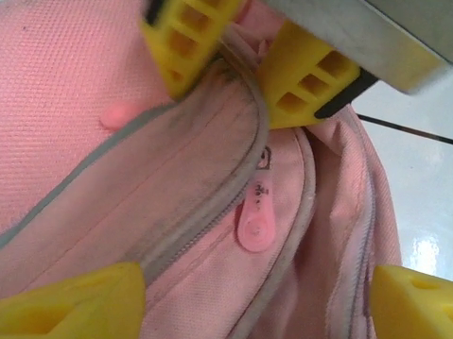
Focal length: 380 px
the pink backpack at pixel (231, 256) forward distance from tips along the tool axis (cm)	2.9
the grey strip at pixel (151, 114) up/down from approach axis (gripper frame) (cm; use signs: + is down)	-1.9
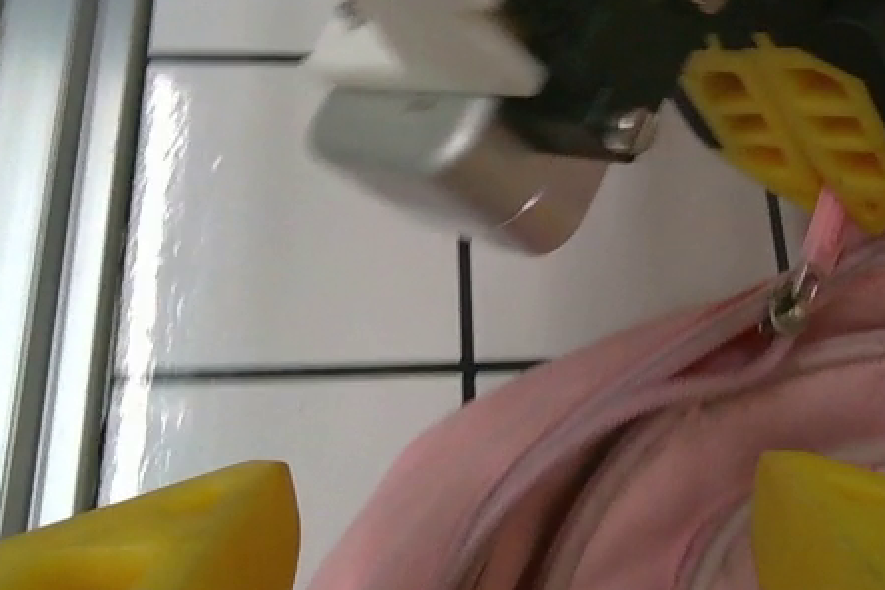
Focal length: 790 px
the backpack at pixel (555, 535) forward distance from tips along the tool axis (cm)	5.4
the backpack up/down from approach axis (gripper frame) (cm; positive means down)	6.8
